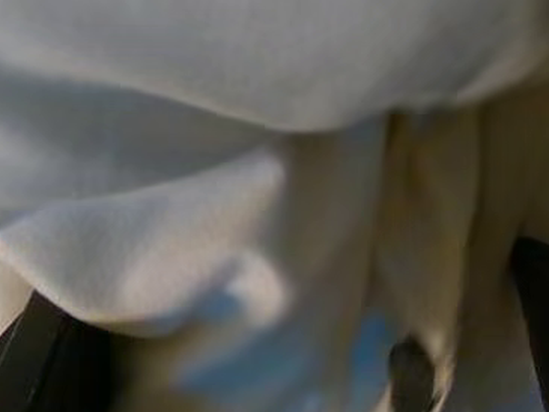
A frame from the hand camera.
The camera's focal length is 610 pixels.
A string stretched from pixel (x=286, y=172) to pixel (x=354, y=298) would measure 2.5 centimeters.
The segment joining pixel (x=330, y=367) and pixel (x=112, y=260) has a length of 3.7 centimeters.
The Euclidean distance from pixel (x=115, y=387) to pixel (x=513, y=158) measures 6.6 centimeters.
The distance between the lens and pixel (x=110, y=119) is 6.4 centimeters.
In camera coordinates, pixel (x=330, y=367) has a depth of 8.9 centimeters.
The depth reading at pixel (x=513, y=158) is 9.0 centimeters.
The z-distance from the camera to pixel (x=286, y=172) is 6.8 centimeters.
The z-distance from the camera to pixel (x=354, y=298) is 8.5 centimeters.
